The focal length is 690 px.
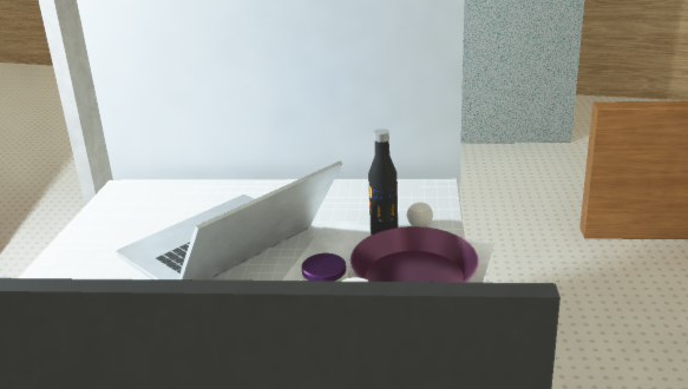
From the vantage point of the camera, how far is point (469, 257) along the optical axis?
1.323 m

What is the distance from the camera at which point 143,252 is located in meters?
1.437

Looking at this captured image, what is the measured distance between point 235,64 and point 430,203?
1.896 feet

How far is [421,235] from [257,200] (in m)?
0.362

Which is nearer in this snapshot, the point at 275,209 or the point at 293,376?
the point at 293,376

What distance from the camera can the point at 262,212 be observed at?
1.285 meters

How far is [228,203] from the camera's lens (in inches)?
63.85

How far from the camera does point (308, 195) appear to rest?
1374mm

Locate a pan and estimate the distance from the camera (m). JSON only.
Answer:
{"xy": [414, 256], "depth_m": 1.385}

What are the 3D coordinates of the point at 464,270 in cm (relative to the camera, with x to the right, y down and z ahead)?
(22.9, 14.5, 132.0)

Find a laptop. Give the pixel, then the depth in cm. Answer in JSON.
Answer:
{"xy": [230, 231], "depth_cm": 125.2}

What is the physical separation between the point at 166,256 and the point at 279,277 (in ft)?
0.807

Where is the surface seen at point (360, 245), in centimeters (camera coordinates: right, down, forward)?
(3.2, 10.0, 135.9)

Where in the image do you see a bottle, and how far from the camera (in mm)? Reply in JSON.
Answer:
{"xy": [382, 185], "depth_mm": 1405}

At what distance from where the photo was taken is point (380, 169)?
1397mm

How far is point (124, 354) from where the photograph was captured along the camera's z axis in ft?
2.003

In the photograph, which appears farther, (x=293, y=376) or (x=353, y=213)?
(x=353, y=213)

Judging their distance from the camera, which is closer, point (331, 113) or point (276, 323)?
point (276, 323)

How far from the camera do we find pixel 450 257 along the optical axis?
1.369 metres

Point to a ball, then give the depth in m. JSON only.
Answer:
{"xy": [419, 215], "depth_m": 1.463}

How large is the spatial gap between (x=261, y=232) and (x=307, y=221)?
15.3 centimetres
